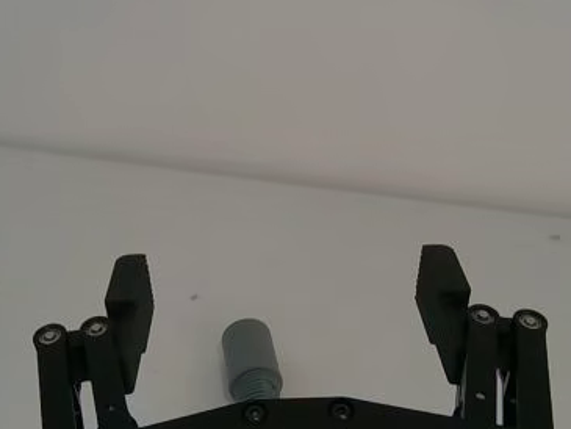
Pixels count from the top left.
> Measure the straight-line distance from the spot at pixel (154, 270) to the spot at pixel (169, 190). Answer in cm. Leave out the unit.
9.5
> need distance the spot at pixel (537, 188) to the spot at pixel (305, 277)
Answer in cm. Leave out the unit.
20.2
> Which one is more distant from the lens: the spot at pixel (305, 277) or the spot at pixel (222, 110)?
spot at pixel (222, 110)
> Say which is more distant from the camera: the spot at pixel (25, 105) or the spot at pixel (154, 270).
spot at pixel (25, 105)
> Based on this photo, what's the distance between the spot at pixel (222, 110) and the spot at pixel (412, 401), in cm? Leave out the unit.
25.9
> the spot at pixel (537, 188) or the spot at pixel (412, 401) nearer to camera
spot at pixel (412, 401)
